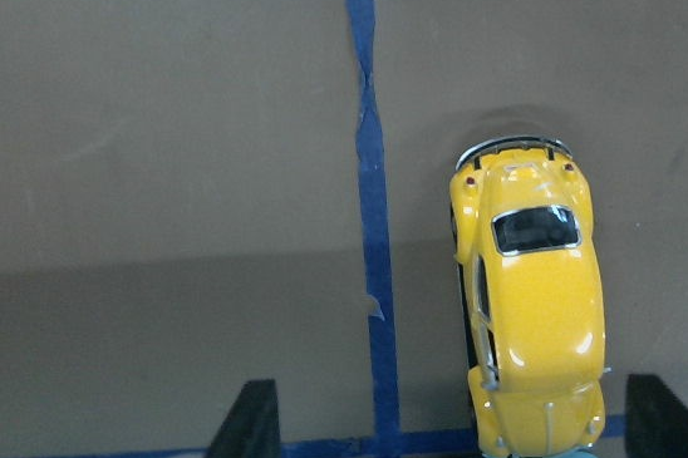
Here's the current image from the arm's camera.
6 centimeters wide hole, the yellow beetle car seen at column 522, row 220 pass or not
=> Yep.
So how far away from us is the yellow beetle car seen at column 522, row 220 in this picture (cm)?
=> 19 centimeters.
From the image, estimate how long the yellow beetle car seen at column 522, row 220 really is. In cm, please.
=> 11 centimeters.
